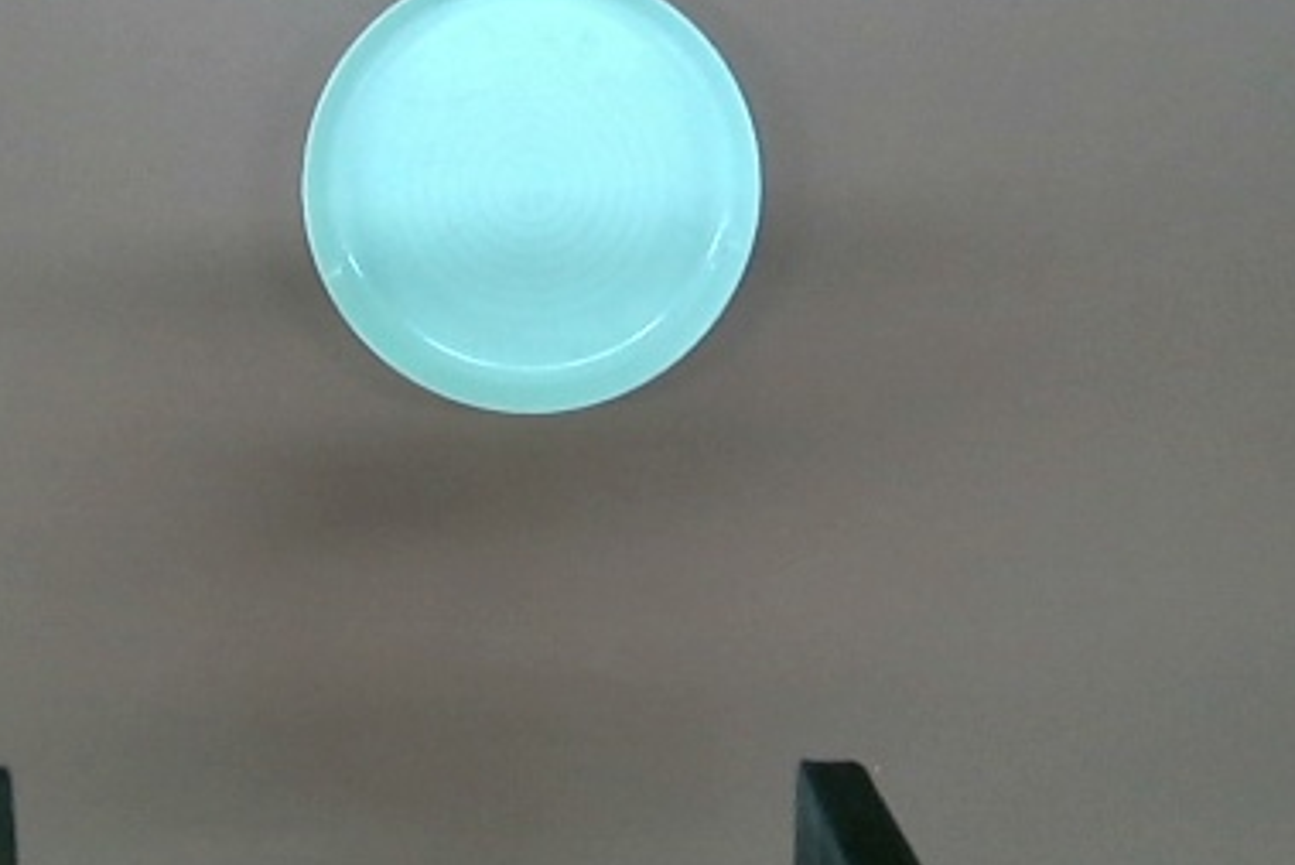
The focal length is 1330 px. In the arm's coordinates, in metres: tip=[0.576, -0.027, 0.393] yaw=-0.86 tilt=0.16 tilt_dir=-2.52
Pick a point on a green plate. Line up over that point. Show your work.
Green plate: pixel (534, 189)
Going straight down, the gripper lands at: (476, 209)
Gap right in the image: about 0.024 m
Gap up in the image: about 0.007 m
Image right, in the arm's axes = (cos(yaw), sin(yaw)) = (cos(-0.86), sin(-0.86)) = (0.652, -0.758)
Image up, in the arm's axes = (-sin(yaw), cos(yaw)) = (0.758, 0.652)
Move = gap right * image right + gap up * image up = 0.024 * (0.652, -0.758) + 0.007 * (0.758, 0.652) = (0.021, -0.014) m
Target = tip + move = (0.576, -0.027) + (0.021, -0.014) = (0.597, -0.041) m
Distance to move = sqrt(0.021^2 + (-0.014)^2) = 0.025 m
Lined up before moving (within 0.02 m)? 0.025 >= 0.02, so no
